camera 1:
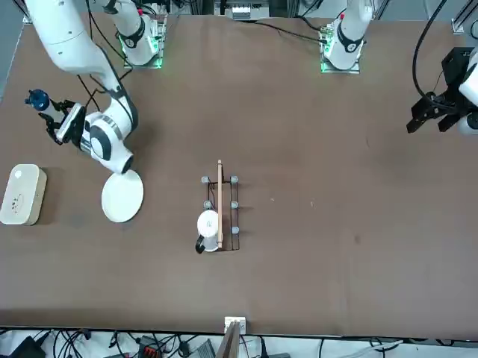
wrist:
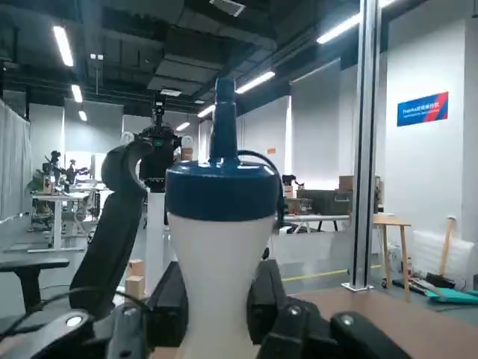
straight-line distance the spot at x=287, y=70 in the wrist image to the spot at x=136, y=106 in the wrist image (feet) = 12.7
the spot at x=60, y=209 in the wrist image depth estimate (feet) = 12.6
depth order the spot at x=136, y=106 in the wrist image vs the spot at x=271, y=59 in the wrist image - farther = spot at x=136, y=106 in the wrist image
